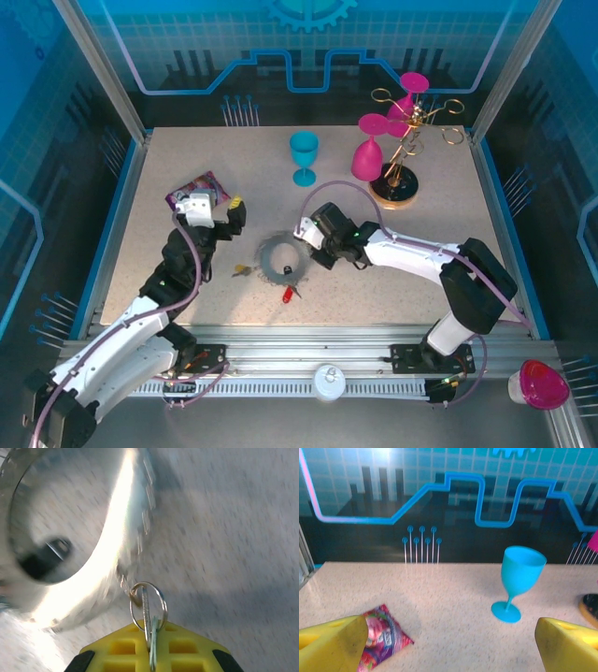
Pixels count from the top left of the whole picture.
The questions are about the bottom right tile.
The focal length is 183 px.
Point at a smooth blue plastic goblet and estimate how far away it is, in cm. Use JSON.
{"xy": [518, 581], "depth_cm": 36.9}
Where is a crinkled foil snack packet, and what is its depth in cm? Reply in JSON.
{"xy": [380, 641], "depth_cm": 33.7}
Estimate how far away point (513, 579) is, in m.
0.373
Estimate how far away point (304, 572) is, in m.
0.556
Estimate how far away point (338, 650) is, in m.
0.073
